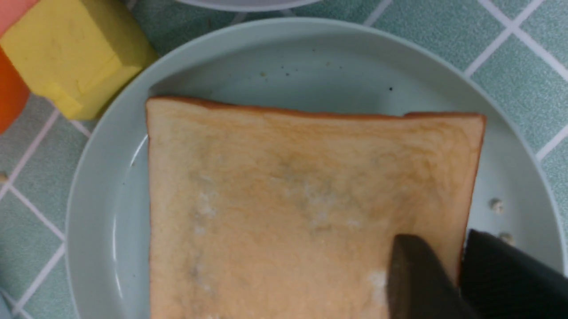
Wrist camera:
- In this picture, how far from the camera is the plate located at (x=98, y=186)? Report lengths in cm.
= 16.9
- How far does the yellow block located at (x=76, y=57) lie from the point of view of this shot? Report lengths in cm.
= 13.5
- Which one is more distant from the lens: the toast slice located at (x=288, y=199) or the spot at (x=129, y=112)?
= spot at (x=129, y=112)
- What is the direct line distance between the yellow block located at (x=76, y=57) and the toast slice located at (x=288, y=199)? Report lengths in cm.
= 8.6
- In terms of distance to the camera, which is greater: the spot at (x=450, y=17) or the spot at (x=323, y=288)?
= spot at (x=450, y=17)
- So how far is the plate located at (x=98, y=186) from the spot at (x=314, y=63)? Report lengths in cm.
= 10.3
